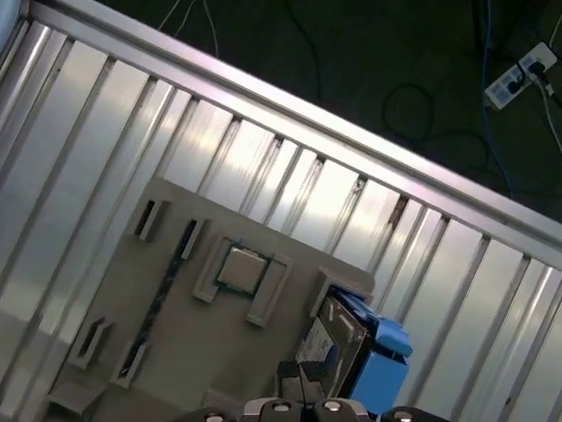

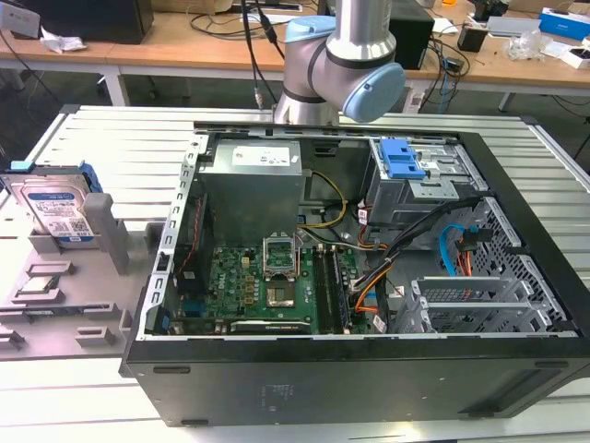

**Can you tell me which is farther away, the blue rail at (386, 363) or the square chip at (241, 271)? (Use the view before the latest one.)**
Probably the square chip.

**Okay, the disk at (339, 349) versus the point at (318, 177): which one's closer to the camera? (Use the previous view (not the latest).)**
Looks like the disk at (339, 349).

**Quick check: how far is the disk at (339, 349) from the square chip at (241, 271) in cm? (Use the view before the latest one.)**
Looks like 13.1 cm.

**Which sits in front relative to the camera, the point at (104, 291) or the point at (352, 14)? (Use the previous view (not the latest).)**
Should be the point at (104, 291).

